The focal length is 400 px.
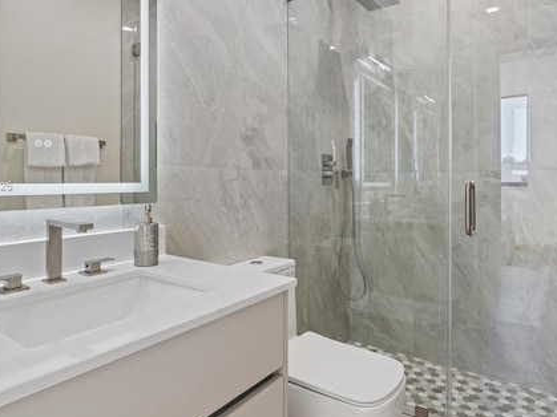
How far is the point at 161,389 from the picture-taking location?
729 mm

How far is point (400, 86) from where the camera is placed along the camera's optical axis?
2172mm

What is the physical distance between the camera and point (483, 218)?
208cm

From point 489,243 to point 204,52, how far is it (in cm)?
168

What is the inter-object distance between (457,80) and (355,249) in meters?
1.06

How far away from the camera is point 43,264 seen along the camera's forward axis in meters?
1.05

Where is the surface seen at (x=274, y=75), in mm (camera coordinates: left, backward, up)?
(22, -2043, 694)

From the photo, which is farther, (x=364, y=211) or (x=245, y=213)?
(x=364, y=211)

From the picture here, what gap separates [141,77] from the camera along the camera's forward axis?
1342 millimetres

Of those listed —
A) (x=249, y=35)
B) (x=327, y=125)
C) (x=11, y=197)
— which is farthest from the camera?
(x=327, y=125)

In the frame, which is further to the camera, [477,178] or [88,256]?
[477,178]

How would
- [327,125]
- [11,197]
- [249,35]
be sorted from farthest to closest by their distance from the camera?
[327,125] → [249,35] → [11,197]

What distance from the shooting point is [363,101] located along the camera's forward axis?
2.28 metres

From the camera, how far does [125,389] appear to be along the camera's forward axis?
2.19 feet

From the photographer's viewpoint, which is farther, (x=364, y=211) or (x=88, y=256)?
(x=364, y=211)

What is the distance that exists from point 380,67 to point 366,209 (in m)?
0.80

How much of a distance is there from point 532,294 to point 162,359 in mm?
1995

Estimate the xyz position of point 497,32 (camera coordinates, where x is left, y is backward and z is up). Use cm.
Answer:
(-110, -200, 89)

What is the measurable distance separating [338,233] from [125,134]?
4.69 feet

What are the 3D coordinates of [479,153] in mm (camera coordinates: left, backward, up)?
(-1011, -2047, 283)

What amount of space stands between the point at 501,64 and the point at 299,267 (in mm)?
1467

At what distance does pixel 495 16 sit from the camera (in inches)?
78.6

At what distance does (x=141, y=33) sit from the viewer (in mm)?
1335
